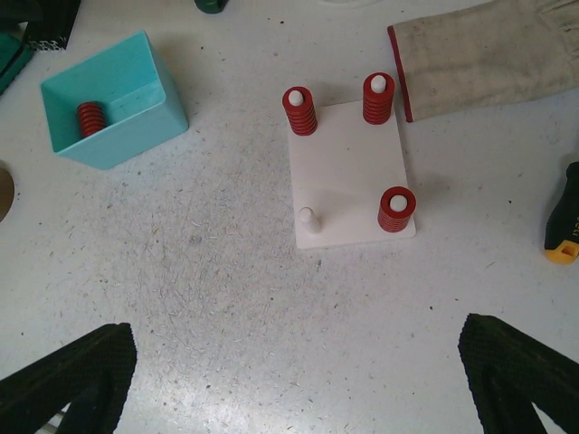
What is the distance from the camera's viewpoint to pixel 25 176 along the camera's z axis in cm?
47.3

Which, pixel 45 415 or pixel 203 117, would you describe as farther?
pixel 203 117

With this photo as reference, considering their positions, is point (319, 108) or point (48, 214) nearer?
point (319, 108)

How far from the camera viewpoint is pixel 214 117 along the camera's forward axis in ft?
1.445

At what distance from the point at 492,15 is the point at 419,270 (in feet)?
0.975

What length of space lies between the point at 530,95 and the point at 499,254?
0.548 ft

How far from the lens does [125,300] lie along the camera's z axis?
0.401m

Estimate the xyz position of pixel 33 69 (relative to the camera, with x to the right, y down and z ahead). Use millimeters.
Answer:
(-378, -219, 520)

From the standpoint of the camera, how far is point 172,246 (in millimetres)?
407

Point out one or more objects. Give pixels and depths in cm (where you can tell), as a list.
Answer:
- screwdriver (565,221)
- canvas glove (480,49): 37.8 cm
- white base plate (347,171): 37.5 cm

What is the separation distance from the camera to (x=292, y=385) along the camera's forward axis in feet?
1.131

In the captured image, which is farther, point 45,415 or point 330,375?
point 330,375

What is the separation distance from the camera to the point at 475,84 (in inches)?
14.45

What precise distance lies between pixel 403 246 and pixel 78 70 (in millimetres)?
429

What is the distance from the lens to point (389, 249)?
36.0 centimetres

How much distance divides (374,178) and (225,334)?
227 mm

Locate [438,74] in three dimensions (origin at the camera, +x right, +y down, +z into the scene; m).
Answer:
(0.165, -0.154, 0.380)

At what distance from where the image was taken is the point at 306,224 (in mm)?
320
